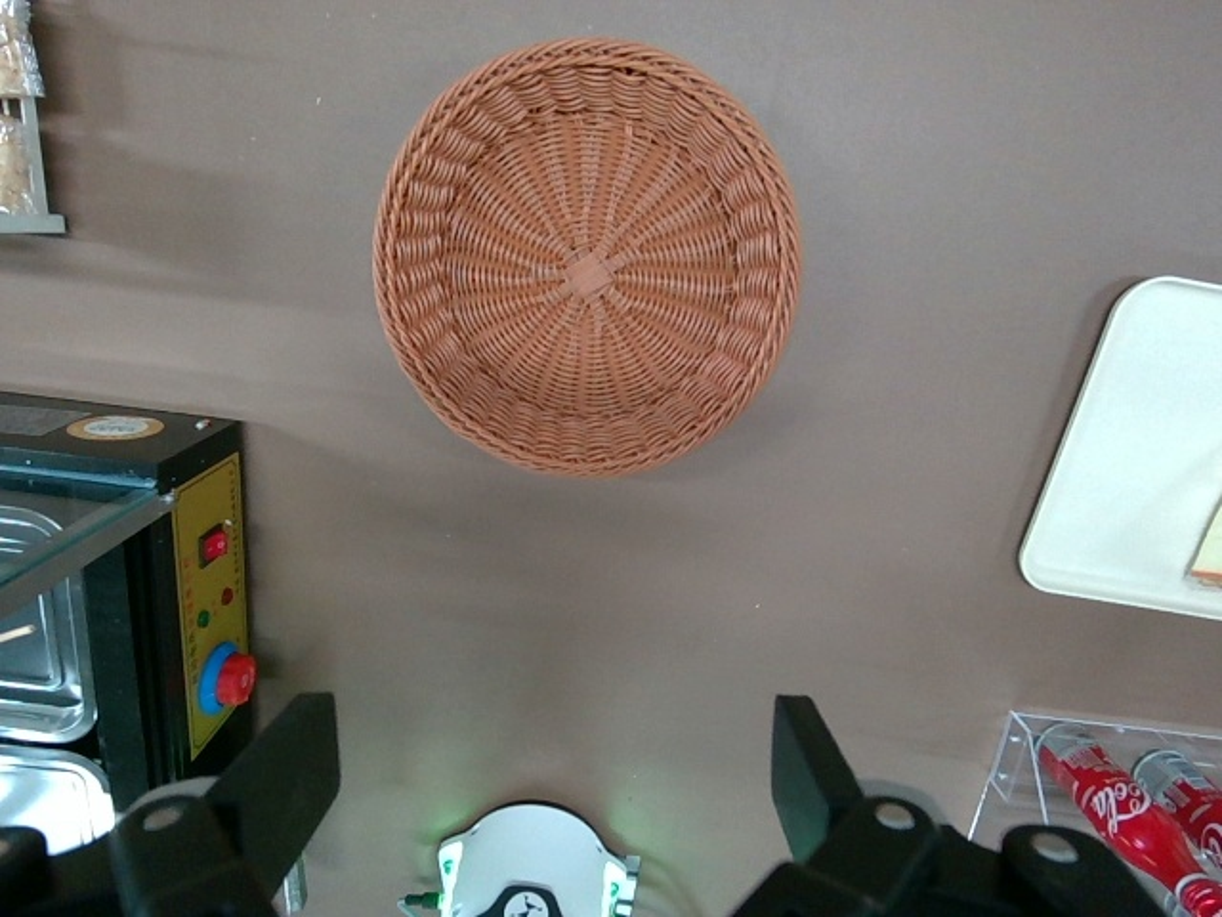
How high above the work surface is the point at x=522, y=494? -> approximately 0.0 cm
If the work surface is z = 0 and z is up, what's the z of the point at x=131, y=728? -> approximately 13.3 cm
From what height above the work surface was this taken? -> approximately 58.0 cm
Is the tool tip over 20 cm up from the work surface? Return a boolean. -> true
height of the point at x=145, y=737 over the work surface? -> approximately 13.5 cm
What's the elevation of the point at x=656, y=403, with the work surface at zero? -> approximately 1.6 cm
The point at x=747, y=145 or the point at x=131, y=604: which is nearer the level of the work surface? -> the point at x=747, y=145
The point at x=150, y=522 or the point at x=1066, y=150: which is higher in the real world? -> the point at x=150, y=522
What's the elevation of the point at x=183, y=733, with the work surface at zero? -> approximately 11.9 cm
